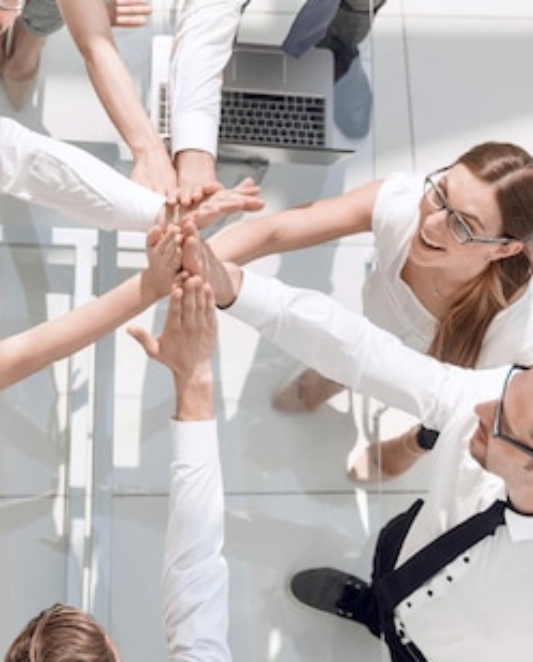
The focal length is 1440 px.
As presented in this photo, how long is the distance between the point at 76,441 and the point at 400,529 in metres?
0.72

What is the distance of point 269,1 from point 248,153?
37 cm

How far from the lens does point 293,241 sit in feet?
10.1

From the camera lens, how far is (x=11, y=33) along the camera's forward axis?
3091 mm

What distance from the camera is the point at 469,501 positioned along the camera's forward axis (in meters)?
2.87

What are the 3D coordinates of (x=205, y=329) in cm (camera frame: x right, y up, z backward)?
(-12, 0, -274)

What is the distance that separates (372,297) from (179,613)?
93 cm

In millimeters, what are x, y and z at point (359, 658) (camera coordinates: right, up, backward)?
(183, -643, -2829)

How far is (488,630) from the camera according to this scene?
112 inches

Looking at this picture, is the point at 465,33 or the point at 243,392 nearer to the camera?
the point at 243,392

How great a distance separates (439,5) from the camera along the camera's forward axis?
4.56 m

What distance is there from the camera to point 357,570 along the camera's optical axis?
2911mm

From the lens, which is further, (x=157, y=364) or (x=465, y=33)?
(x=465, y=33)

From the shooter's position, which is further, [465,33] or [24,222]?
[465,33]

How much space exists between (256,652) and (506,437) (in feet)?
2.17

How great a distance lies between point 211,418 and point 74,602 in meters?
0.49

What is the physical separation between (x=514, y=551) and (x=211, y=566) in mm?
591

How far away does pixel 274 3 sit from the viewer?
3.31 m

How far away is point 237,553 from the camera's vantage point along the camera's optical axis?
289cm

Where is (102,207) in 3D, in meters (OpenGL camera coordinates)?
(-0.32, 0.24, -2.82)

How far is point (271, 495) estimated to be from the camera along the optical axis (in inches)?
115
